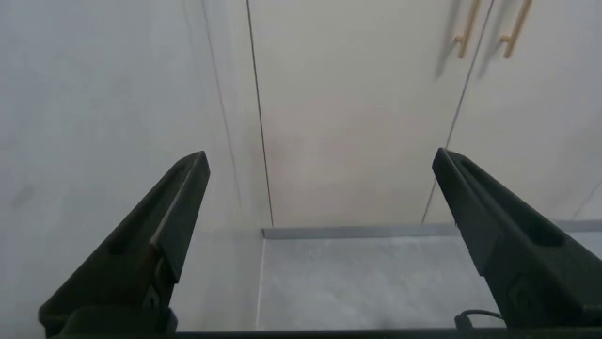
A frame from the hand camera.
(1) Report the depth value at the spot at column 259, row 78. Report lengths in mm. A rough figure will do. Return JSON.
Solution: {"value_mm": 543}
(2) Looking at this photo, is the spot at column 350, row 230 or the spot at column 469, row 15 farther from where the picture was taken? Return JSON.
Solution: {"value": "spot at column 350, row 230"}
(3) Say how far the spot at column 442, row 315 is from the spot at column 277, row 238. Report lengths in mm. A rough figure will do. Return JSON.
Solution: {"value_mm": 460}
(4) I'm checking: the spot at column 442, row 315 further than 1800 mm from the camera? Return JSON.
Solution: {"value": false}
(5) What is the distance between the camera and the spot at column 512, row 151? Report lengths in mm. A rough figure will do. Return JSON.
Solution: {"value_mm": 642}
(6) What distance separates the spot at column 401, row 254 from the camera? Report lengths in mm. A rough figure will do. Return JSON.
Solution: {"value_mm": 861}
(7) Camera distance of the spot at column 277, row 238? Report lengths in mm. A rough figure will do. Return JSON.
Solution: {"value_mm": 872}
